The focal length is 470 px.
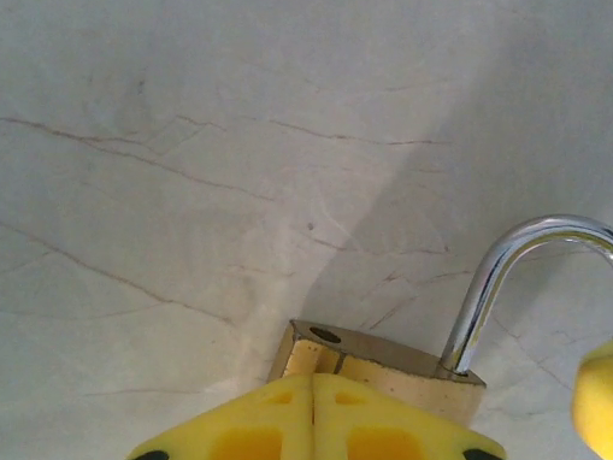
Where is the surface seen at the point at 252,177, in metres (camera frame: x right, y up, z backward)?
(-0.011, 0.010, -0.093)

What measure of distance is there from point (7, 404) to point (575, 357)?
149 mm

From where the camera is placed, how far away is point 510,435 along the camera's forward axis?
14.1cm

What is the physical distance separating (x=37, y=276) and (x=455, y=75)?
0.308ft

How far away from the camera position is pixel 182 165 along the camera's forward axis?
87 mm

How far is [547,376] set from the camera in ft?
0.465

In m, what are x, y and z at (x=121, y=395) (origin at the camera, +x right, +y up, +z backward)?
(-0.036, -0.032, -0.093)

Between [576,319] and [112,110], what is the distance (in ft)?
0.451

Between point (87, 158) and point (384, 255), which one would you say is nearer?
point (87, 158)

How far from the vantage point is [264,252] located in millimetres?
97

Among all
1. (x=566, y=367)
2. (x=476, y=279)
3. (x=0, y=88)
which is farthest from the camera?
(x=566, y=367)

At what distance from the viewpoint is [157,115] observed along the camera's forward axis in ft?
0.274

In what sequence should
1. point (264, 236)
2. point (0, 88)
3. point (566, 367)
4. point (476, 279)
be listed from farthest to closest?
point (566, 367) → point (476, 279) → point (264, 236) → point (0, 88)

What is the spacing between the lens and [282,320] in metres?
0.103

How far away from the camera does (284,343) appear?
3.97 inches

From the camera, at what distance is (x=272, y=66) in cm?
8.9

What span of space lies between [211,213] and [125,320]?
2.6 cm

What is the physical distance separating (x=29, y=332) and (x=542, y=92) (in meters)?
0.124

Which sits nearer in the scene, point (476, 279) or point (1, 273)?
point (1, 273)

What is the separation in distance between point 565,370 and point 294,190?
10.8 centimetres

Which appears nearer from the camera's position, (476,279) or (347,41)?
(347,41)

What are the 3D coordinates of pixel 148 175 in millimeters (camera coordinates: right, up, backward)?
(-28, 10, -85)

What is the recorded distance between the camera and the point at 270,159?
3.67 inches
